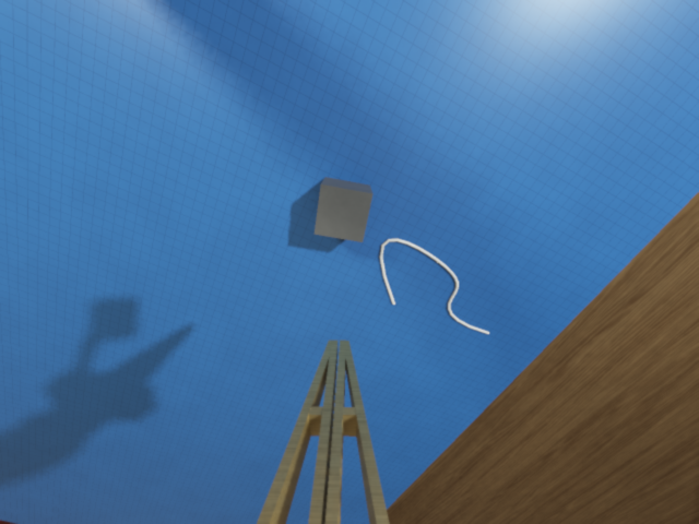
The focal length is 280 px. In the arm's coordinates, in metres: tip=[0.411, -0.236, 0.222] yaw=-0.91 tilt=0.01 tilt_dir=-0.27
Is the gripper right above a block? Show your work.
Block: pixel (343, 209)
Going straight down, the gripper lands at: (347, 211)
Error right in the picture ~ -0.003 m
Error up in the picture ~ 0.002 m
Picture right, in the arm's axes = (cos(yaw), sin(yaw)) = (cos(-0.91), sin(-0.91)) = (0.614, -0.790)
Picture up, in the arm's axes = (-sin(yaw), cos(yaw)) = (0.790, 0.614)
Move = error right * picture right + error up * picture up = -0.003 * (0.614, -0.790) + 0.002 * (0.790, 0.614) = (0.000, 0.004) m
Goal = tip + move = (0.411, -0.236) + (0.000, 0.004) = (0.411, -0.232) m
Distance to move = sqrt(0.000**2 + 0.004**2) = 0.004 m
Lined up (within 0.02 m)? 0.004 < 0.02, so yes
